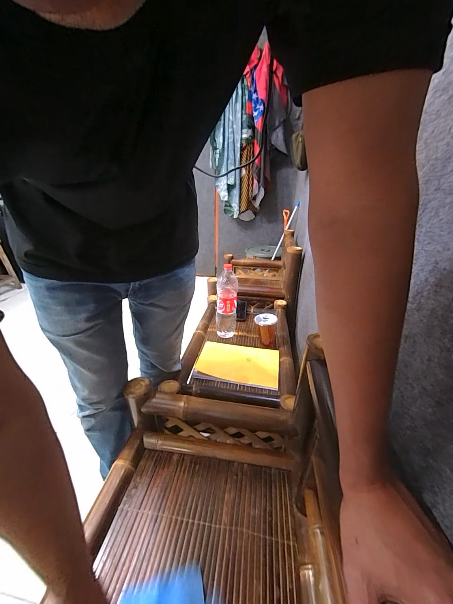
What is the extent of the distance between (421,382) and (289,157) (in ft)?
7.013

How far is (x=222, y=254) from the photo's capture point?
2.467 m

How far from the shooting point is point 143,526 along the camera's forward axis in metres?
0.503

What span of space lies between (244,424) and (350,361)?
1.655 feet

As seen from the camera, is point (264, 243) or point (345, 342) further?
point (264, 243)

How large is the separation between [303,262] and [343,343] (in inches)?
40.60

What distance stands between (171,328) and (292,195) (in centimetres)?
190.3

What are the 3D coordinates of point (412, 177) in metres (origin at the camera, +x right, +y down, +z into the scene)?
(0.137, -0.091, 0.178)

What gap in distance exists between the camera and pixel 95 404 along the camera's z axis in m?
0.593

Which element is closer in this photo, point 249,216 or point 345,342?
point 345,342

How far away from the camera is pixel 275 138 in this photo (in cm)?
184.5

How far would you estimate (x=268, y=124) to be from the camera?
177.1 cm

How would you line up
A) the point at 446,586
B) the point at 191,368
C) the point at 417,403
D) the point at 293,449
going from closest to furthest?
the point at 446,586, the point at 417,403, the point at 293,449, the point at 191,368

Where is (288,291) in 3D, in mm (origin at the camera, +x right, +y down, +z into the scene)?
(330, -58, 1287)

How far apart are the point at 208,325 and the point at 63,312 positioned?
70.5 cm

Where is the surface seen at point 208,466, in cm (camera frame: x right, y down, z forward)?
(-4.5, 41.3, 61.0)

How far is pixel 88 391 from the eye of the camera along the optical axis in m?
0.571

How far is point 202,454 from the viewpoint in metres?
0.632

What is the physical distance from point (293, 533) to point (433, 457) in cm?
37.6

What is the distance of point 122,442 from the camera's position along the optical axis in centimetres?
70.1

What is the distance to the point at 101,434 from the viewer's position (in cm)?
65.0

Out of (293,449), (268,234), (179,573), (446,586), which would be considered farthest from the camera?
(268,234)

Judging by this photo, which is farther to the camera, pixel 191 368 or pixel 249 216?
pixel 249 216
